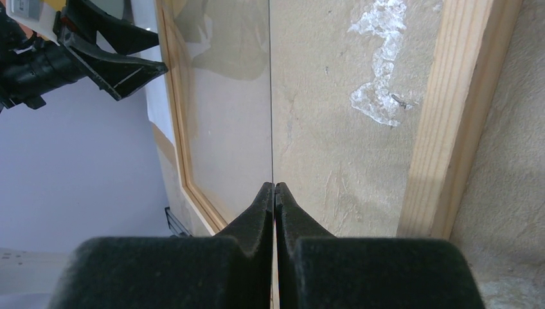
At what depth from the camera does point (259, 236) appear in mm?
78

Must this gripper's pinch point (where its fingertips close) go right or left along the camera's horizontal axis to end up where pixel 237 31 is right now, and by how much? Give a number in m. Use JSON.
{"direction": "left", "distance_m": 0.035}

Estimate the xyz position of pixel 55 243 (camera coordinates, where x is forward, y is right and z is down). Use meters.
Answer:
(0.718, -0.579, 0.218)

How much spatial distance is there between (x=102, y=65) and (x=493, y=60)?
40.6 cm

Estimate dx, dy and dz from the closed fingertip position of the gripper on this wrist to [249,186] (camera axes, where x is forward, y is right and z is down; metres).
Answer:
(0.153, -0.029, 0.014)

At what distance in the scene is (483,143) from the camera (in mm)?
108

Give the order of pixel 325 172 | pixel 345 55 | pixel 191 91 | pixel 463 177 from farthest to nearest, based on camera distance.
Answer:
1. pixel 191 91
2. pixel 325 172
3. pixel 345 55
4. pixel 463 177

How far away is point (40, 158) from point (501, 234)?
2.906ft

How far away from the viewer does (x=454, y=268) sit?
3.2 centimetres

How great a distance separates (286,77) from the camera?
20.6 centimetres

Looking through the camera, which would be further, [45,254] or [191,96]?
[45,254]

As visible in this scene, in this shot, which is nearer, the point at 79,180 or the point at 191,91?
the point at 191,91

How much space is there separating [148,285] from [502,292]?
141 millimetres

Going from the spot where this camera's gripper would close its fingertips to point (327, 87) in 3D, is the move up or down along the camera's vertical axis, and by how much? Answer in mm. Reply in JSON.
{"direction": "up", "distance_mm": 59}

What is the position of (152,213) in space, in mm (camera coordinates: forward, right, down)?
(837, -377, 163)

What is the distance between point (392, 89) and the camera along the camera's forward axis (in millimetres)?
136

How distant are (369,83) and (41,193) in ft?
2.791

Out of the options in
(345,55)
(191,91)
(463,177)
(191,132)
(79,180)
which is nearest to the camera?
(463,177)

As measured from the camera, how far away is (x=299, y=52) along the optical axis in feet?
0.612

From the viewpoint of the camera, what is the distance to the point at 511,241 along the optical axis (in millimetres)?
107

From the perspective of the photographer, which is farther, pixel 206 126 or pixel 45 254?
pixel 45 254

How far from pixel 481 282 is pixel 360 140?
86 mm

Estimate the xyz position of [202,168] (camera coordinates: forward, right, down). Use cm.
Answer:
(43.7, -11.7, 1.4)

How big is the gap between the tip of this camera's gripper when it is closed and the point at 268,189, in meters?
0.021

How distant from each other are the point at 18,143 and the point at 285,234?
2.787 ft

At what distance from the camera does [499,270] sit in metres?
0.112

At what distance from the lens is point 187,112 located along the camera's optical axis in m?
0.441
